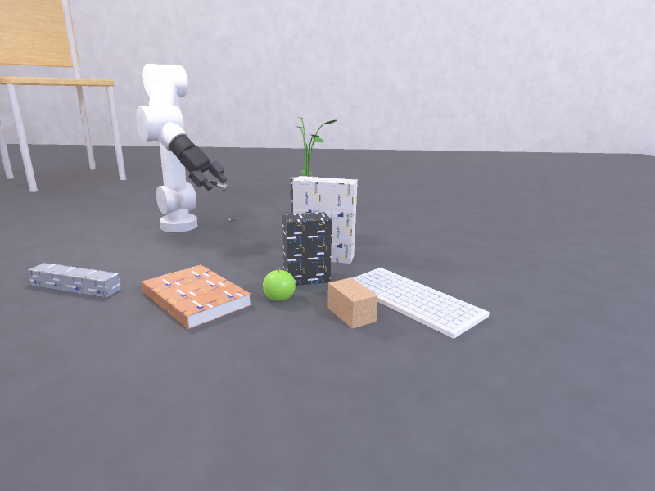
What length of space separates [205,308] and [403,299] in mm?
411

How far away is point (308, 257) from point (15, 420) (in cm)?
59.8

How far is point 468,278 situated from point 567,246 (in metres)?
0.460

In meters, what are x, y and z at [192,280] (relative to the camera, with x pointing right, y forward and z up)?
(-0.304, 0.961, -0.079)

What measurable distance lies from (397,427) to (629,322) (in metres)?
0.609

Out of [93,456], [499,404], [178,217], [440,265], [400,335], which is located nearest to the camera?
[93,456]

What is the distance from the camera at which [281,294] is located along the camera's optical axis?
0.904m

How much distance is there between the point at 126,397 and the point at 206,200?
120.7 cm

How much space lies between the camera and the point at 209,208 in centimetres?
163.6

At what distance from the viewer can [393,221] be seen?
1.524 metres

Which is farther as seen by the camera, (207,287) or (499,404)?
(207,287)

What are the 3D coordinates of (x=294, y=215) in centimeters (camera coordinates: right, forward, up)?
(-7.8, 100.1, 7.0)

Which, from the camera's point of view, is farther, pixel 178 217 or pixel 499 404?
pixel 178 217

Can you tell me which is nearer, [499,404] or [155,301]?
[499,404]

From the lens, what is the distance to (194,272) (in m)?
1.003

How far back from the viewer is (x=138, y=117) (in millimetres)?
1128

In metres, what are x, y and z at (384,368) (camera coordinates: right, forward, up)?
(0.096, 0.716, -0.207)

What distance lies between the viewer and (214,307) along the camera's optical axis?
2.779 feet

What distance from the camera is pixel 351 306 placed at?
82.0 centimetres

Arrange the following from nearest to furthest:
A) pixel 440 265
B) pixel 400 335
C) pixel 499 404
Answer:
1. pixel 499 404
2. pixel 400 335
3. pixel 440 265

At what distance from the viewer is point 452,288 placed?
39.91 inches

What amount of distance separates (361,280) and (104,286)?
57.1cm

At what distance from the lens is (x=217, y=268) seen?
1099mm
